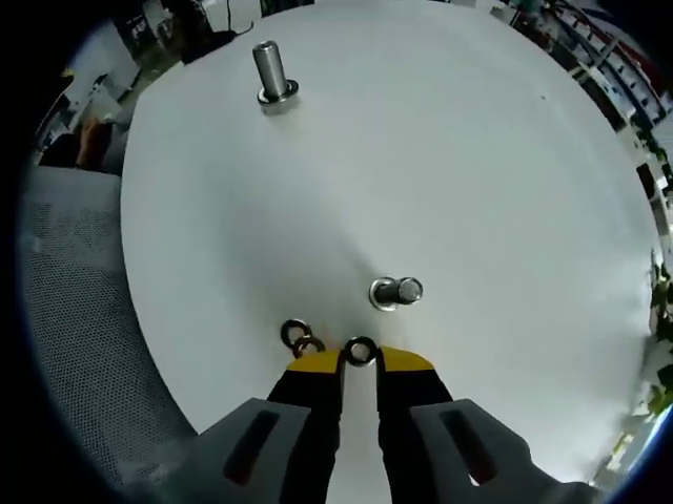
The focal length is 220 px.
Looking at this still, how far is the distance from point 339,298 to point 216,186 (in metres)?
0.122

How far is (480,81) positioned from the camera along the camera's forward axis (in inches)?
6.94

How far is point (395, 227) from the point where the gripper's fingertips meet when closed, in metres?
0.072

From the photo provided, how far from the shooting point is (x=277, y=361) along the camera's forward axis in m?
0.116

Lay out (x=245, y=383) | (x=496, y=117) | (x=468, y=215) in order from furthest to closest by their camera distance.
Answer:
(x=496, y=117) > (x=468, y=215) > (x=245, y=383)

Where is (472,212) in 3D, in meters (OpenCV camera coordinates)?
(0.084, -0.027, 0.137)

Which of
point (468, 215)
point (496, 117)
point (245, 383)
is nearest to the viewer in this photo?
point (245, 383)

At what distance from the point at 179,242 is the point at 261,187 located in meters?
0.078

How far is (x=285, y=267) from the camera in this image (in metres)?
0.128

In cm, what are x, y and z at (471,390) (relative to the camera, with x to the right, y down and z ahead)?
(8.0, 9.3, 11.2)

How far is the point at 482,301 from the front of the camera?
0.409 feet

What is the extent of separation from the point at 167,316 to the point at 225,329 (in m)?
0.058

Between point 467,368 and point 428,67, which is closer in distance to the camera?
point 467,368

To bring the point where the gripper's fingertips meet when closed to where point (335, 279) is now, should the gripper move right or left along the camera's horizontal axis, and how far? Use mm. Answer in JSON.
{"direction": "left", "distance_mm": 20}

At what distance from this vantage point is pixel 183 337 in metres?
0.116

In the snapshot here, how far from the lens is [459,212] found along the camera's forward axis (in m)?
0.137

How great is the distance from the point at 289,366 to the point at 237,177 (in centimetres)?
13.1

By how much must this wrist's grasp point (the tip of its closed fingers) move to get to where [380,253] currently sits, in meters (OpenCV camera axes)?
(0.005, -0.054, 0.003)

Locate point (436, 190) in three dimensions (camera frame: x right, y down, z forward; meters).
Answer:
(0.058, -0.041, 0.140)

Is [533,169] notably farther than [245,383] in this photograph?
Yes

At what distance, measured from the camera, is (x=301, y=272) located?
12.8cm

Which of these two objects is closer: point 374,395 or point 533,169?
point 374,395

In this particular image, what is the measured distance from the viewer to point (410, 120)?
6.04 inches

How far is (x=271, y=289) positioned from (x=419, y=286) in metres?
0.090

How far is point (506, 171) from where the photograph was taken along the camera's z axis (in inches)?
5.77

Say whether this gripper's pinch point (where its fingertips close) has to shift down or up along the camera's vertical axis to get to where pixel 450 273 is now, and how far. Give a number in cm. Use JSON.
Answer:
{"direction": "up", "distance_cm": 4.2}
